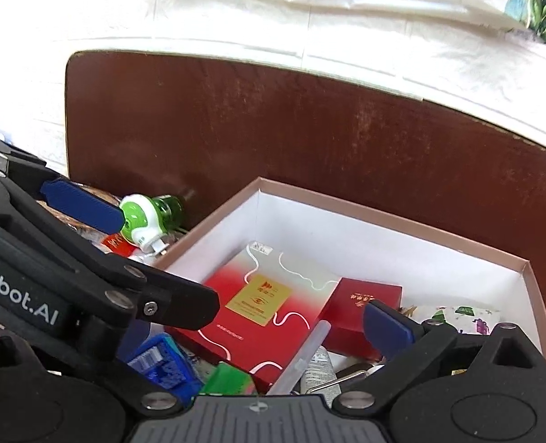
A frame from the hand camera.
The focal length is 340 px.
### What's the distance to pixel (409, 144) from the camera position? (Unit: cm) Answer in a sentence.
The camera is 29.5 centimetres from pixel (409, 144).

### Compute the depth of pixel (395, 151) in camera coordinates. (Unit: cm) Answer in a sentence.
It's about 30.3 centimetres away.

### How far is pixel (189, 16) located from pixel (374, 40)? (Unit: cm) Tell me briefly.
Close to 21.9 centimetres.

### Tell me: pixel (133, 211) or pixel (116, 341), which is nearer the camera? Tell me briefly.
Going with pixel (116, 341).

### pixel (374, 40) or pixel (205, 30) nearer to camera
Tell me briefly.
Should be pixel (374, 40).

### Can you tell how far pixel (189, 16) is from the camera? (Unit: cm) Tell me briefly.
Looks like 34.5 centimetres.

